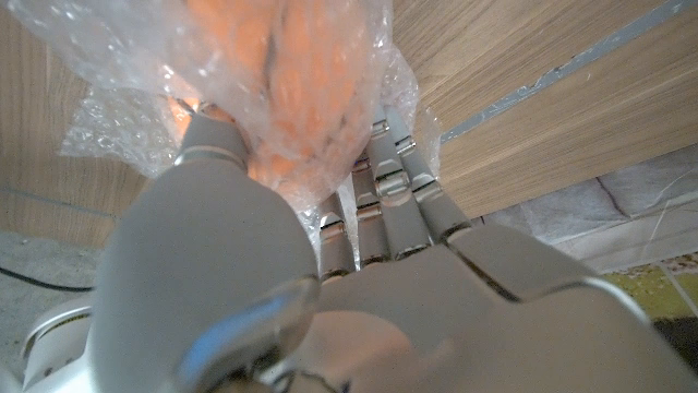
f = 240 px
the spot at (614,71)/the spot at (491,177) farther from lens:
spot at (491,177)
depth order the spot at (470,195) vs the spot at (449,130) - farther:
spot at (470,195)
est. distance the spot at (449,130) to the spot at (614,71) (m):
0.158
distance the spot at (411,20) to the spot at (491,177) (m):
0.285
